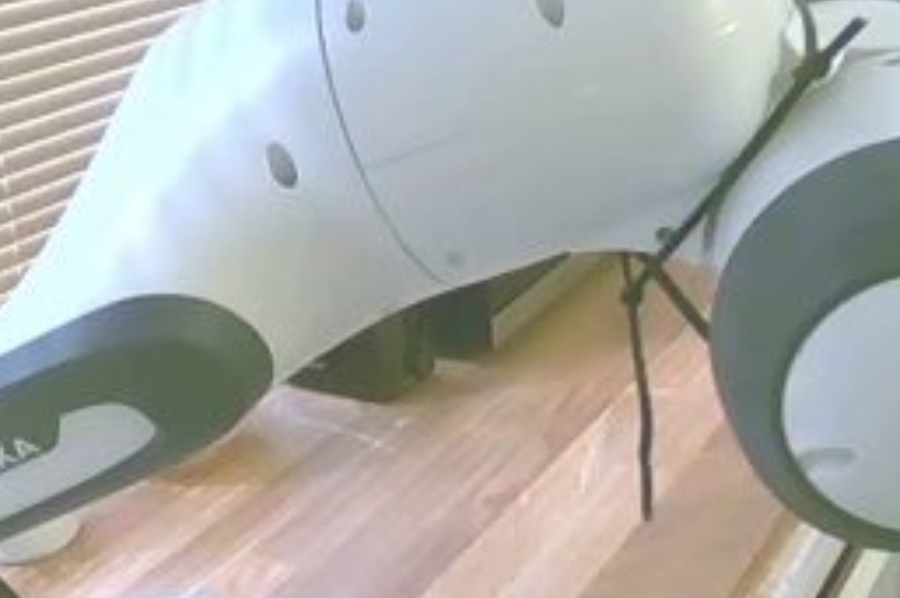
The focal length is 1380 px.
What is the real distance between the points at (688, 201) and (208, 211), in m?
0.136
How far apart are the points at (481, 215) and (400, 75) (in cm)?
4.4
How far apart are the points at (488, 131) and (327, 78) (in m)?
0.046
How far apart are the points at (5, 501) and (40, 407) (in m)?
0.046
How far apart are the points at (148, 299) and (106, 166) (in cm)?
4.5
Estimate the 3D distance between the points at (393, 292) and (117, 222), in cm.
8.2
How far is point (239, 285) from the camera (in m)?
0.385
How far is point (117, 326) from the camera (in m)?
0.379
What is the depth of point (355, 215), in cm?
37.7
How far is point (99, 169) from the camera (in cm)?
39.5
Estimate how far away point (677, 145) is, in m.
0.365
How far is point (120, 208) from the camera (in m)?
0.385
